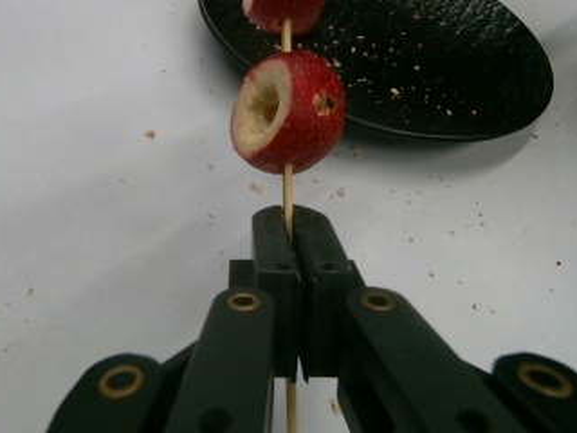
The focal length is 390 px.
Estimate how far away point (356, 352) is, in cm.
6.4
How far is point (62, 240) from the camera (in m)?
0.142
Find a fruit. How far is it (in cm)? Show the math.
Location: (285, 127)
Edge pixels: (288, 53), (288, 163)
Size in the image = 163 - 53 = 110 px
Physical size ≈ 2.3 cm
Depth = focal length * physical size / size in the image = 390 * 2.3 / 110 = 8.2 cm
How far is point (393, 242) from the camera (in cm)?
16.4
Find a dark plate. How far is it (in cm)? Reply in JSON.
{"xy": [440, 64], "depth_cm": 23.3}
